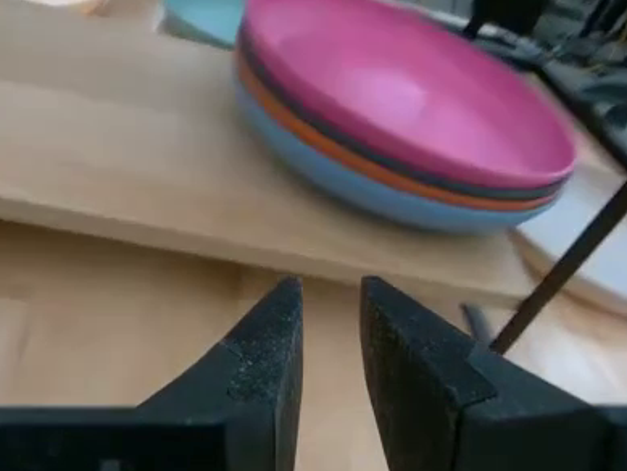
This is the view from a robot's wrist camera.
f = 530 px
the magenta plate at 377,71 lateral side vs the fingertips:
right
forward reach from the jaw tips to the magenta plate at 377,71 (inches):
9.3
